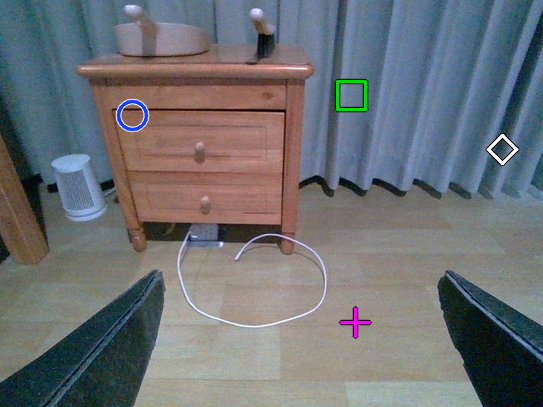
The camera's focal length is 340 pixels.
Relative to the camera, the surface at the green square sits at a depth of 99.0 cm.
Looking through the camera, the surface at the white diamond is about 102.1 cm away.
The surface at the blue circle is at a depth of 74.3 cm.
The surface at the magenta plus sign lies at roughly 75.4 cm from the camera.
